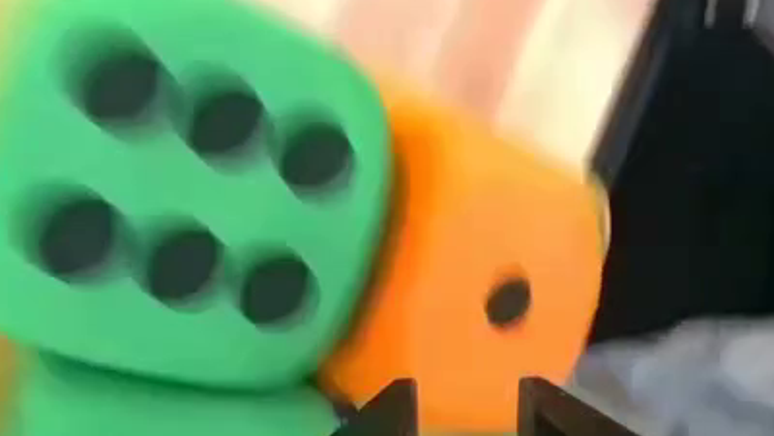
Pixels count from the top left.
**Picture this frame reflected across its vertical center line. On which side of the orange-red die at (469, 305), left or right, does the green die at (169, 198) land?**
Right

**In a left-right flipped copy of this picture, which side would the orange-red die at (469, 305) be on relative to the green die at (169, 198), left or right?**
Left

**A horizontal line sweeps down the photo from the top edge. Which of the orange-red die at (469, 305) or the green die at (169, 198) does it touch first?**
The green die

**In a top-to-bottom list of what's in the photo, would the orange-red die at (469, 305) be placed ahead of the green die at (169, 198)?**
No

